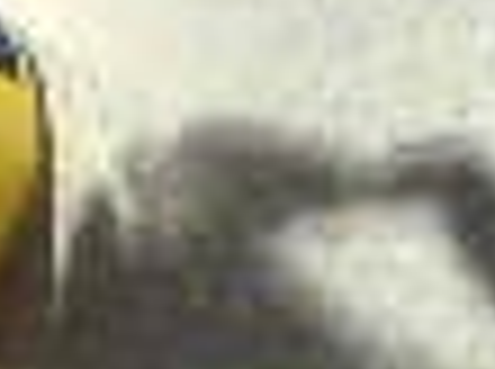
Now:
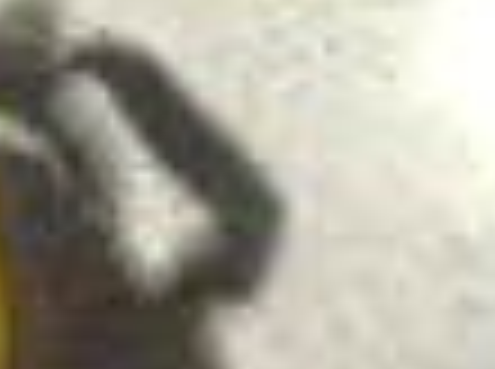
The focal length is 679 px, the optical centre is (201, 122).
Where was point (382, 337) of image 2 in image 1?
out of view
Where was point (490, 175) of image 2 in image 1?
out of view
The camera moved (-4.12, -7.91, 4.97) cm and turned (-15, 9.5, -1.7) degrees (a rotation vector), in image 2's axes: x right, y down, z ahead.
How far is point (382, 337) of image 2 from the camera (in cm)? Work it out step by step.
In image 1: out of view, so can't triangulate
Estimated depth ≈ 5.0 cm
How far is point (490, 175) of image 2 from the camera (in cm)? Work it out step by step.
In image 1: out of view, so can't triangulate
Estimated depth ≈ 4.8 cm
